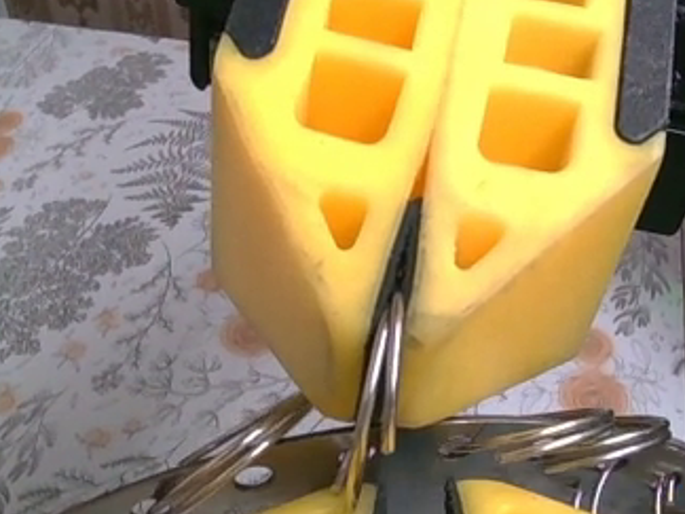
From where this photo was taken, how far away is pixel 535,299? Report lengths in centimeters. 8.6 centimeters.
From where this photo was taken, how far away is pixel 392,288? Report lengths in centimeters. 7.9 centimeters.
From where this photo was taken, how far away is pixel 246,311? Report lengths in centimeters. 9.9 centimeters.
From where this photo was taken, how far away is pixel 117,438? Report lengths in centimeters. 44.9 centimeters.
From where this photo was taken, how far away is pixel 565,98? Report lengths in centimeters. 8.9 centimeters.
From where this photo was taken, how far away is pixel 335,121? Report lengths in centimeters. 9.5 centimeters.
